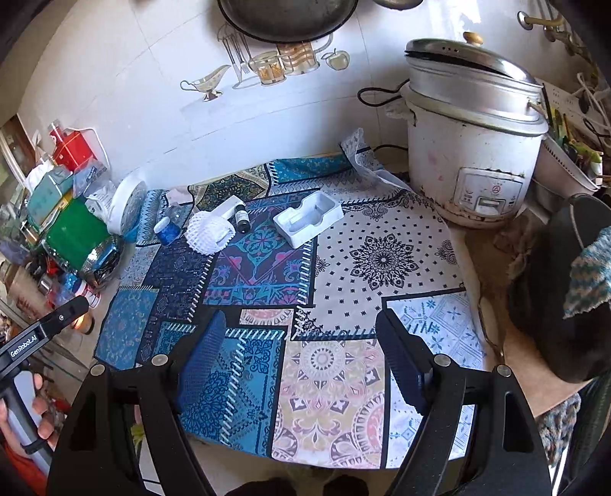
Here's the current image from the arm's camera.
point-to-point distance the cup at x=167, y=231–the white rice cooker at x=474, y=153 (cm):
63.1
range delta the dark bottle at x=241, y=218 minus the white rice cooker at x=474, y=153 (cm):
24.8
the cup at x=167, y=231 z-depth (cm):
51.9
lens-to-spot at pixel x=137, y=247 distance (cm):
57.5
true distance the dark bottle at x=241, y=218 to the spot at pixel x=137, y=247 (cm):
38.2
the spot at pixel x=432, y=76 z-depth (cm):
19.5
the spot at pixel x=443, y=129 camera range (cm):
22.9
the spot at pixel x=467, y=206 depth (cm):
27.3
